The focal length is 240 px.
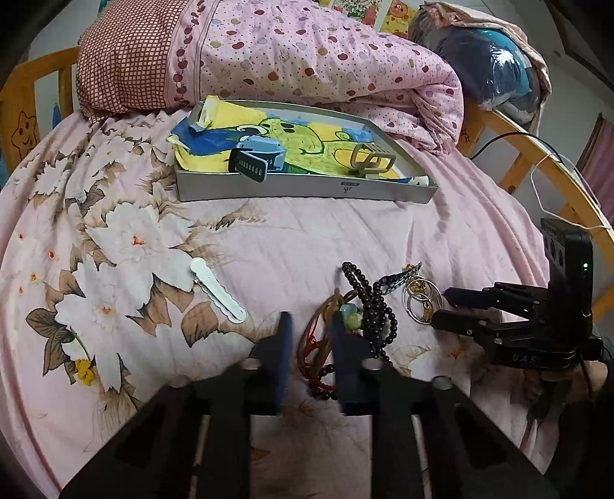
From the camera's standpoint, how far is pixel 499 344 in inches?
4.63

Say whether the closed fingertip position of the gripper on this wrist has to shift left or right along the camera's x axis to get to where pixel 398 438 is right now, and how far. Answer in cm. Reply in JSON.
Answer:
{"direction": "right", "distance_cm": 2.3}

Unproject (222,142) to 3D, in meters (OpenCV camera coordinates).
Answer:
(-0.122, -0.164, 0.289)

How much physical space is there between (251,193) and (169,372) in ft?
0.578

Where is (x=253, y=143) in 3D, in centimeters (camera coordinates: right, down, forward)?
(-5.9, -12.5, 23.0)

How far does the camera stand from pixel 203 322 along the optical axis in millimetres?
137

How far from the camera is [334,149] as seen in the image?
0.355 m

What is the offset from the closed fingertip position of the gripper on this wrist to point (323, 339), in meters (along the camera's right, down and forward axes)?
(0.010, 0.019, 0.021)

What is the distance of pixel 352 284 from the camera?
0.185 metres

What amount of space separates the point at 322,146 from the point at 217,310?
30.9cm

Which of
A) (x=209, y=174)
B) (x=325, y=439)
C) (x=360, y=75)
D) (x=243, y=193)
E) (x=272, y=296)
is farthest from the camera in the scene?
(x=360, y=75)

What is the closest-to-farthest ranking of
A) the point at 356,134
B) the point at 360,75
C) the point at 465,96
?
the point at 360,75, the point at 356,134, the point at 465,96

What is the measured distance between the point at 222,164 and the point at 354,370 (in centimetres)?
26.4

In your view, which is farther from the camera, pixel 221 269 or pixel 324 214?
pixel 324 214

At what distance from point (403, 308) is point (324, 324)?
3.06 inches

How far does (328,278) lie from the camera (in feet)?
0.612

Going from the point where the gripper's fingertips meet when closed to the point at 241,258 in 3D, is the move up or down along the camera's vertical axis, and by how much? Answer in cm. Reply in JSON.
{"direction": "up", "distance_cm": 3.5}

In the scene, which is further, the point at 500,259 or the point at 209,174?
the point at 500,259

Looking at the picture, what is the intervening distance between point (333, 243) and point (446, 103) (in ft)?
1.667

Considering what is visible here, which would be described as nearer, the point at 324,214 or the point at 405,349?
the point at 405,349

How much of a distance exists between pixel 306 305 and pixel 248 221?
0.306 feet

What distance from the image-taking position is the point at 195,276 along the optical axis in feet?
0.511

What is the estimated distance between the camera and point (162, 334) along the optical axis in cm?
12.3

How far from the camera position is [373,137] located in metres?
0.422

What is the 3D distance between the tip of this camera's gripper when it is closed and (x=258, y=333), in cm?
3.6

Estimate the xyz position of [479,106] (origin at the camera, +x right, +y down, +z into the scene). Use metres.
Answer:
(0.471, -0.419, 0.416)

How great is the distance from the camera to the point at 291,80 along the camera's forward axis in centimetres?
33.5
